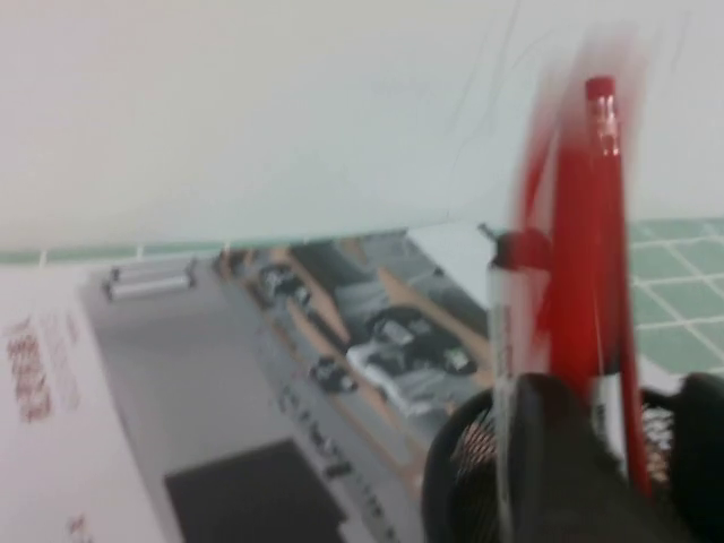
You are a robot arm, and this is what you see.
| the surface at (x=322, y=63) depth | 0.391 metres |
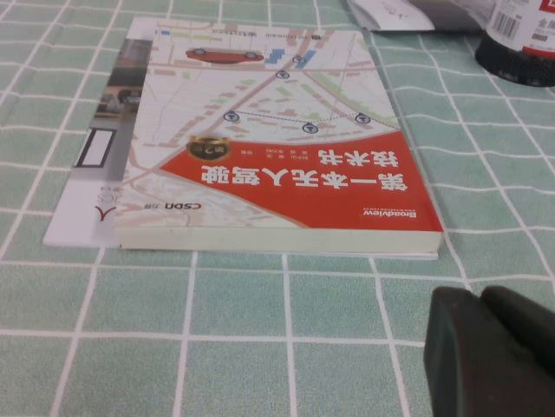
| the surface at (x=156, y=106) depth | 0.352 metres |
